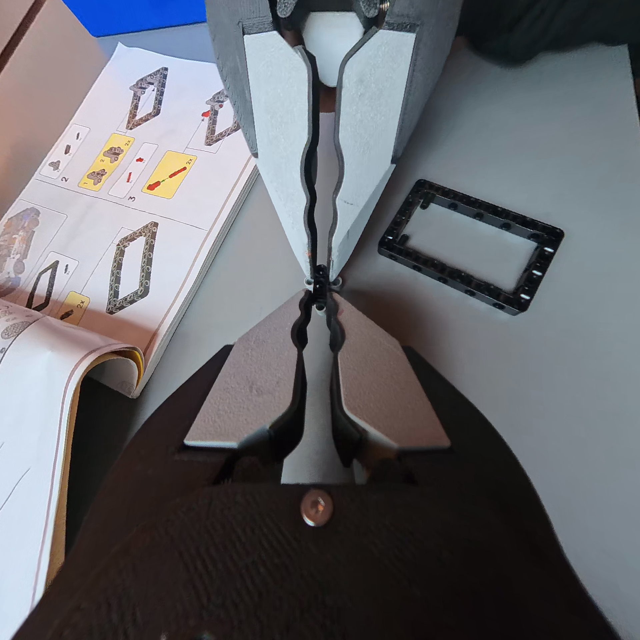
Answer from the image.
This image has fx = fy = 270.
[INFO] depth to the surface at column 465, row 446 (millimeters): 64
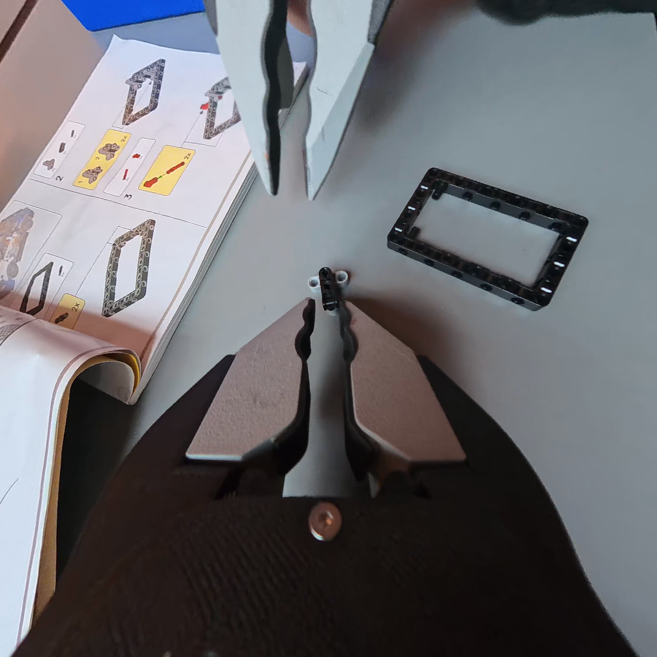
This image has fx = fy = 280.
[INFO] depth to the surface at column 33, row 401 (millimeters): 127
